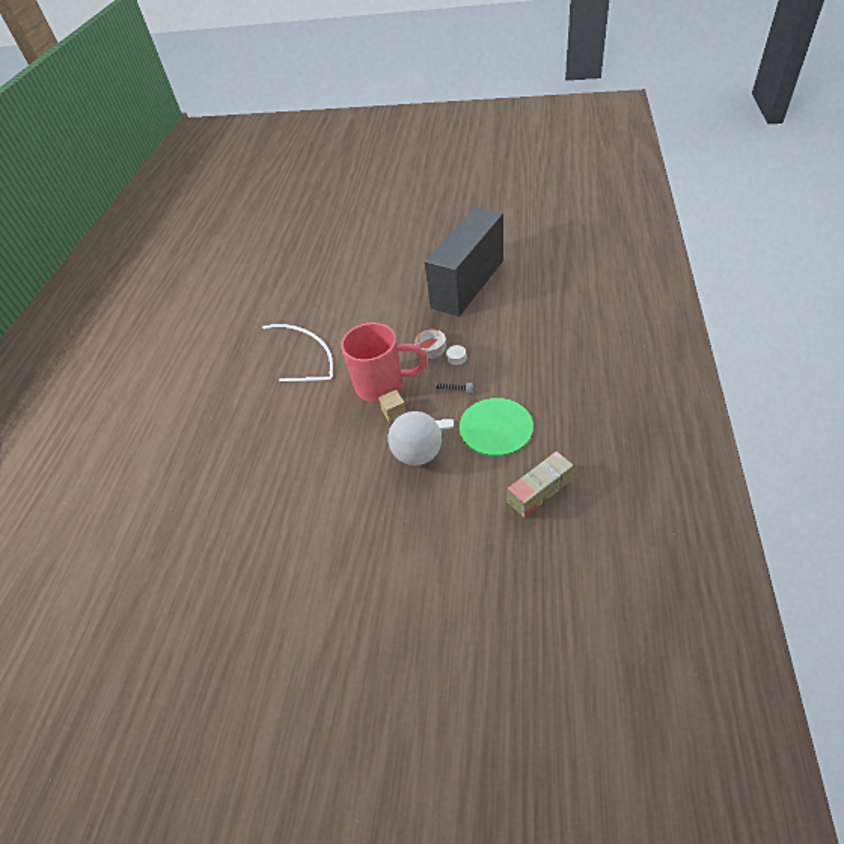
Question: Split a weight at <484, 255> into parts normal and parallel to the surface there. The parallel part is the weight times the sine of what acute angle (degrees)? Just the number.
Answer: 90

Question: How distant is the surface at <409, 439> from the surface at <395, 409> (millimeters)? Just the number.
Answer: 95

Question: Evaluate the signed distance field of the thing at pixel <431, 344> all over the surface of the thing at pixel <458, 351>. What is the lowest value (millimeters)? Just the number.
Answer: 9

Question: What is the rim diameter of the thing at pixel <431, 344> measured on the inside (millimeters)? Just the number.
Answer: 41

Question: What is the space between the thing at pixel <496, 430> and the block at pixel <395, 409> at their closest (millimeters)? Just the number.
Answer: 75

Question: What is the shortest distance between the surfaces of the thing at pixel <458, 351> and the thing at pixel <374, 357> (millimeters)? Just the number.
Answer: 48

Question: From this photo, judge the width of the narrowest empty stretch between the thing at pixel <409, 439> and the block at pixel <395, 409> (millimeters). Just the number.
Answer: 35

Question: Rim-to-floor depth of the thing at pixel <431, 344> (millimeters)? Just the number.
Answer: 16

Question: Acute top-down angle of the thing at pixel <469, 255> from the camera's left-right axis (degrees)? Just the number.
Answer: 59

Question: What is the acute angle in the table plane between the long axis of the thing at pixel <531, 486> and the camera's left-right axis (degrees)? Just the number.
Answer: 38

